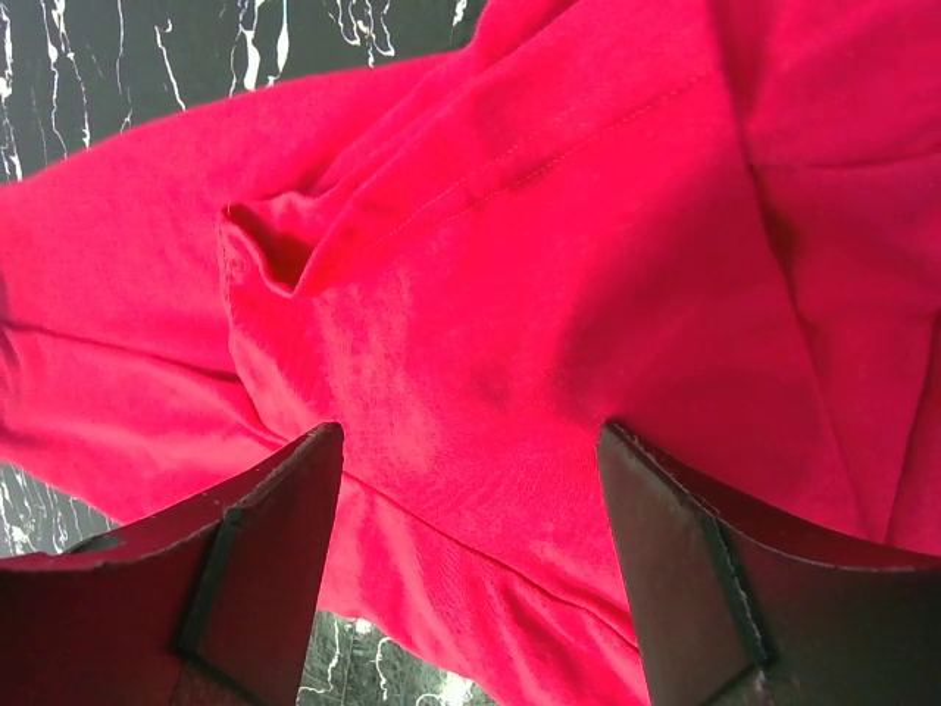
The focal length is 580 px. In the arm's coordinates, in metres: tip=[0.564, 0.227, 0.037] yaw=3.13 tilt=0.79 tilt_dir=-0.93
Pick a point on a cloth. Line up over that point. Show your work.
Cloth: at (655, 216)
Spot straight below the gripper: (485, 424)
Gap right in the picture ≈ 0.040 m
Gap up in the picture ≈ 0.054 m
Picture right, in the arm's axes = (cos(yaw), sin(yaw)) = (cos(3.13), sin(3.13)) = (-1.000, 0.012)
Picture up, in the arm's axes = (-sin(yaw), cos(yaw)) = (-0.012, -1.000)
Move = gap right * picture right + gap up * picture up = 0.040 * (-1.000, 0.012) + 0.054 * (-0.012, -1.000) = (-0.041, -0.054) m
Target = tip + move = (0.564, 0.227) + (-0.041, -0.054) = (0.523, 0.173) m
Distance to move = sqrt((-0.041)^2 + (-0.054)^2) = 0.068 m
Lined up to begin with (within 0.02 m)? 0.068 >= 0.02, so no
